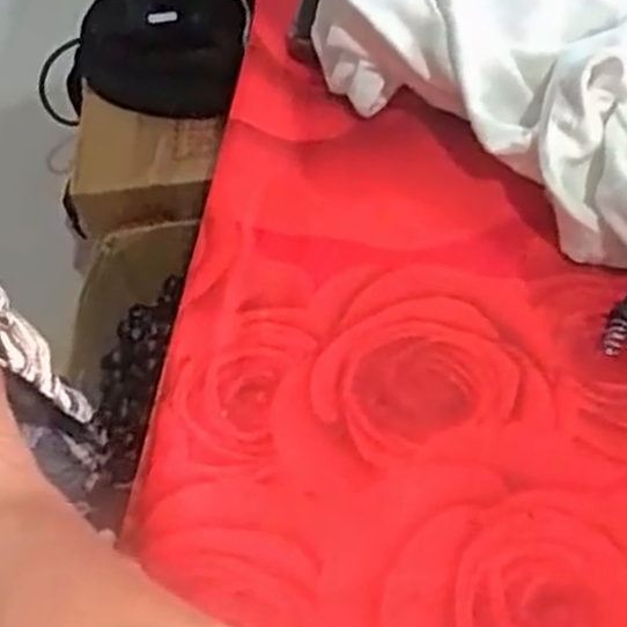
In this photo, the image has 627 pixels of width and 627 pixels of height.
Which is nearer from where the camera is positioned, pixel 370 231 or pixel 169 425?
pixel 169 425

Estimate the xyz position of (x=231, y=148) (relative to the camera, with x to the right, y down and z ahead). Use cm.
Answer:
(-3.2, -6.7, 36.8)

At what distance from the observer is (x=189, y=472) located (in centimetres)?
28.3

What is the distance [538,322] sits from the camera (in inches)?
11.87

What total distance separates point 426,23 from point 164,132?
0.52 m

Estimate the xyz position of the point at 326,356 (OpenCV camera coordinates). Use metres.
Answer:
(0.005, 0.014, 0.305)

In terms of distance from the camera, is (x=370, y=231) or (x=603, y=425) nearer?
(x=603, y=425)

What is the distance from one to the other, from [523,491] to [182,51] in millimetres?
696

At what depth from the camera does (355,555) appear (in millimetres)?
262

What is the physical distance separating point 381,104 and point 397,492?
0.548 feet

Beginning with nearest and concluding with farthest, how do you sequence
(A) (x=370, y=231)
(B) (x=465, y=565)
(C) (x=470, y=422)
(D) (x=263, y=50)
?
(B) (x=465, y=565)
(C) (x=470, y=422)
(A) (x=370, y=231)
(D) (x=263, y=50)

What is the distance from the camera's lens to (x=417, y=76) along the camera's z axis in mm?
345

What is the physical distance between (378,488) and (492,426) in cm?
4.1

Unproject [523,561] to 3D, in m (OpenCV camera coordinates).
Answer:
(0.059, 0.069, 0.254)

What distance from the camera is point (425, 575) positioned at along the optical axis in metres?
0.26

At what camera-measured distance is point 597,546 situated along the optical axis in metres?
0.26

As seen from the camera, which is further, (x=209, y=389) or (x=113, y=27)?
(x=113, y=27)

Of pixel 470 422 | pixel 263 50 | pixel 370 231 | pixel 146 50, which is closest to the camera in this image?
pixel 470 422

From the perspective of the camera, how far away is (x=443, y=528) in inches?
10.39

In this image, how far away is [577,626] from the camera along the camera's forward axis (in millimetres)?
243

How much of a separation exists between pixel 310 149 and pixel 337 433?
13.0 cm

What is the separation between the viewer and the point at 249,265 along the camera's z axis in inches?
13.21

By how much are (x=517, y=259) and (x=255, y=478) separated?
0.12 m
